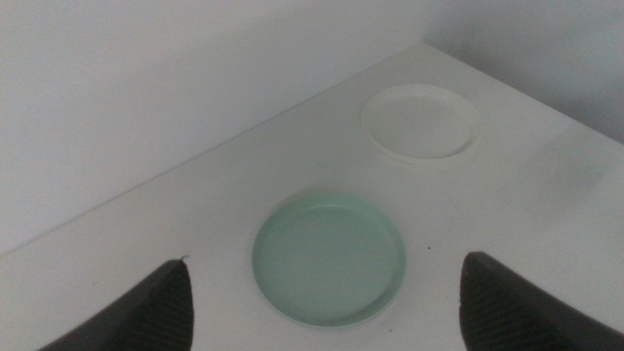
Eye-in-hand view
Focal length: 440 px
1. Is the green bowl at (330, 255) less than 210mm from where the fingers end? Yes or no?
no
